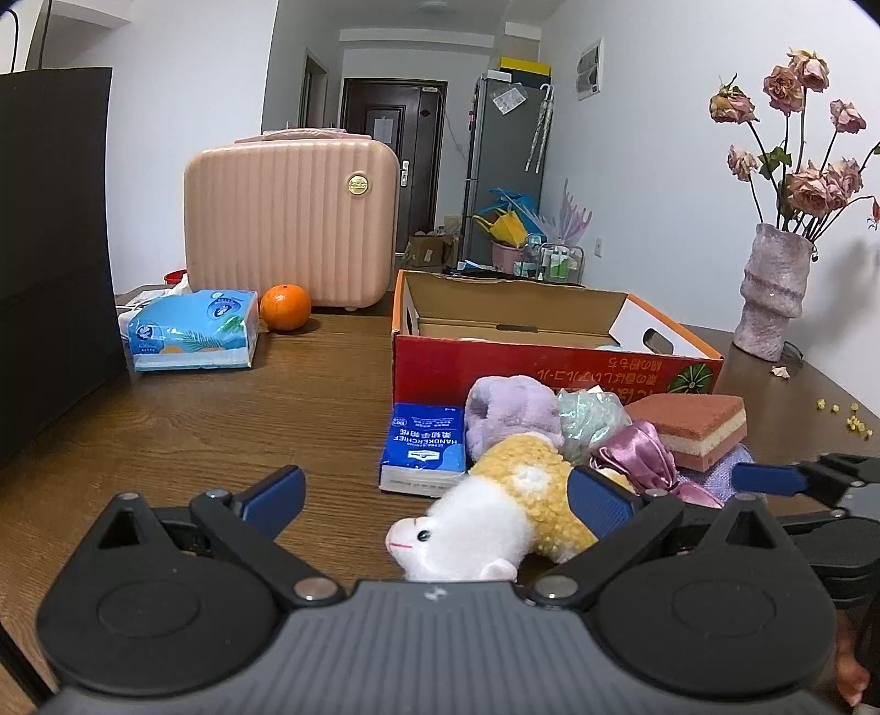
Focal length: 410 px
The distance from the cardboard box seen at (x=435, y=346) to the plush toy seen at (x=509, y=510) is 156 millimeters.
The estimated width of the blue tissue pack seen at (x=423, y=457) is 51 millimeters.
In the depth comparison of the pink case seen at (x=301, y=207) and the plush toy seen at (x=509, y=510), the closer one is the plush toy.
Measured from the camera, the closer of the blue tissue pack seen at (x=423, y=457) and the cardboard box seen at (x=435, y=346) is the blue tissue pack.
